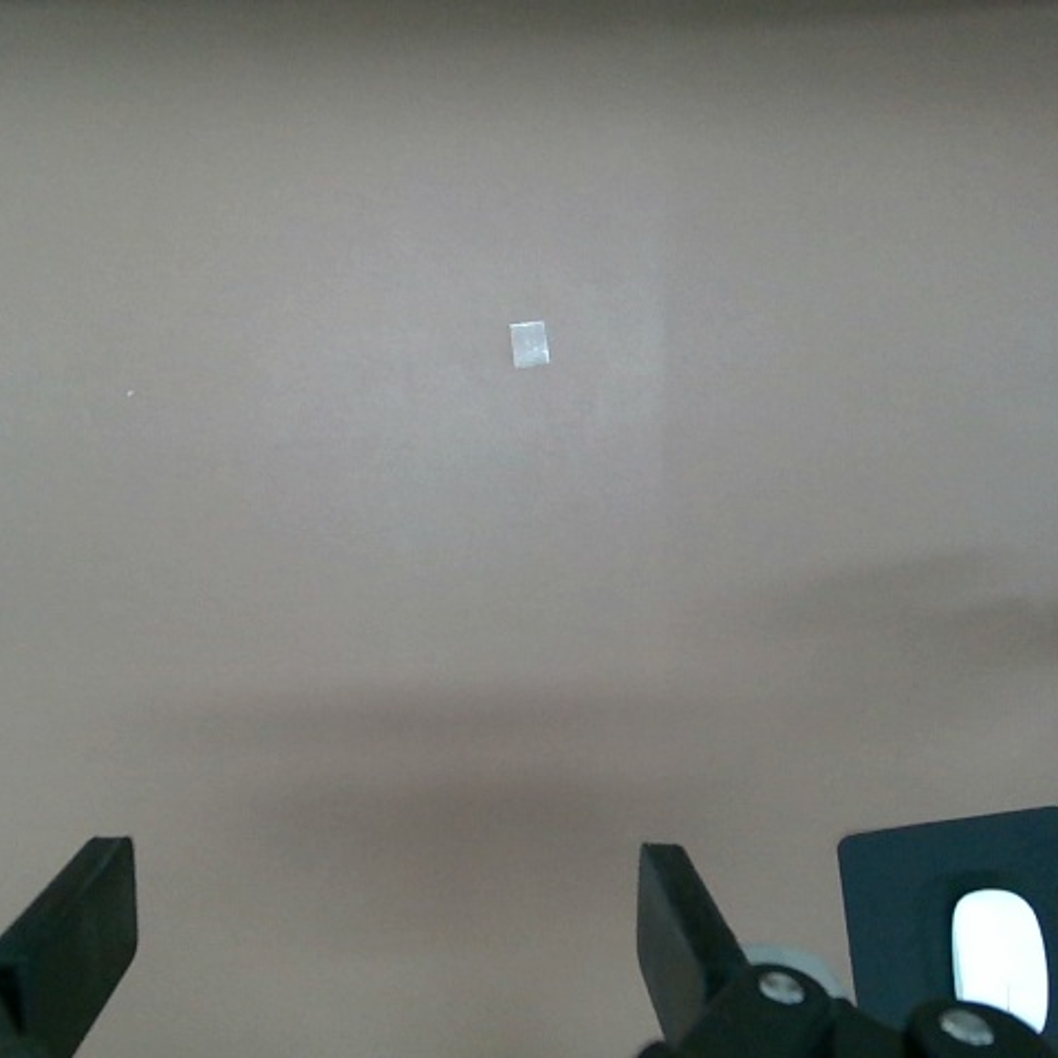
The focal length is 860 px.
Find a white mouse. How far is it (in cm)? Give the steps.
Position in the image: (997, 937)
Opposite edges: (953, 959), (1045, 959)
Apparent span = 1045 - 953 = 92 px
True span ≈ 6.1 cm
Depth = focal length · true span / apparent span = 860 · 6.1 / 92 = 57.0 cm
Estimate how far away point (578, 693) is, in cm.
59.6
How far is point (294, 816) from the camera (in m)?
0.60
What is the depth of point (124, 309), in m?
0.59
